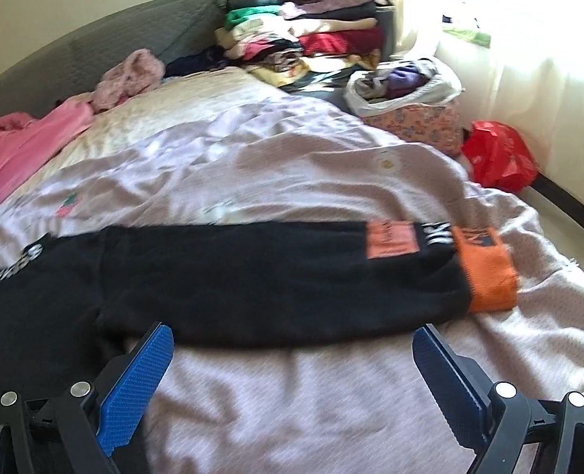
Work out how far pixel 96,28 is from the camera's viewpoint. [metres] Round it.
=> 1.26 metres
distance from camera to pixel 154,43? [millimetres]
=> 1454 millimetres
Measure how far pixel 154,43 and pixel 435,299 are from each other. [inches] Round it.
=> 81 inches
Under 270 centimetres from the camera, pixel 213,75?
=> Yes
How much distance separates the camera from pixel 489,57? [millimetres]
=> 989 millimetres
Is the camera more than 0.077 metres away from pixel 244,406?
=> Yes
